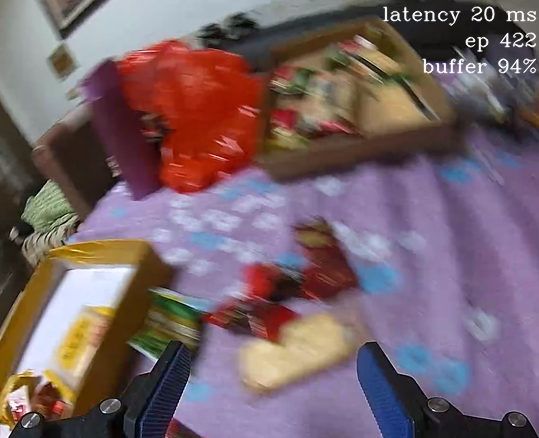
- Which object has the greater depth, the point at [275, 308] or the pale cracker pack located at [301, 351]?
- Out of the point at [275, 308] and the pale cracker pack located at [301, 351], the one further from the camera is the point at [275, 308].
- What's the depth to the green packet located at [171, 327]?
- Along the camera's viewing axis, the green packet located at [171, 327] is 20.5 cm out.
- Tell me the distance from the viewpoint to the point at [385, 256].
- In camera coordinates, the point at [385, 256] has a depth of 21.2 cm.
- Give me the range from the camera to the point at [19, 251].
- Measured from the camera, the point at [19, 251] is 190.1 cm away.
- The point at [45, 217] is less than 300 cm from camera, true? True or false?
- True.
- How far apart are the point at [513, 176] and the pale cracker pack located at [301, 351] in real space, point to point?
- The straight-line distance between the point at [513, 176] and the pale cracker pack located at [301, 351] is 25.9 cm.
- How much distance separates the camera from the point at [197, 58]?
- Relative to the camera, the point at [197, 58] sits at a depth of 33.1 cm.
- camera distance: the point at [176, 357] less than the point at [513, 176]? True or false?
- True.
